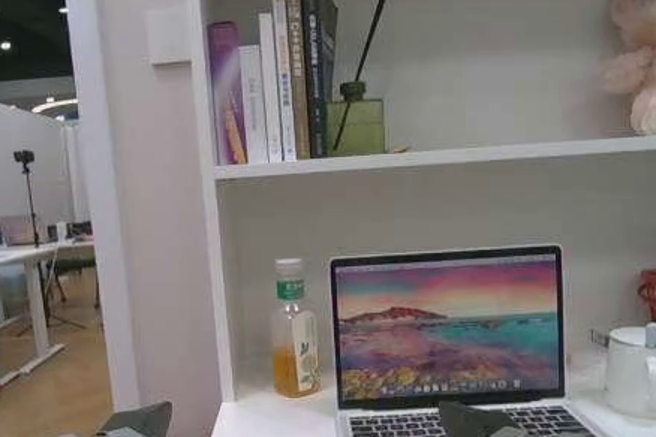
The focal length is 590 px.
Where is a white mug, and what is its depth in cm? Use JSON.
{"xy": [647, 368], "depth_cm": 70.6}
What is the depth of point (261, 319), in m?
1.099
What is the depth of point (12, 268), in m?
5.154
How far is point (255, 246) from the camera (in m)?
1.079
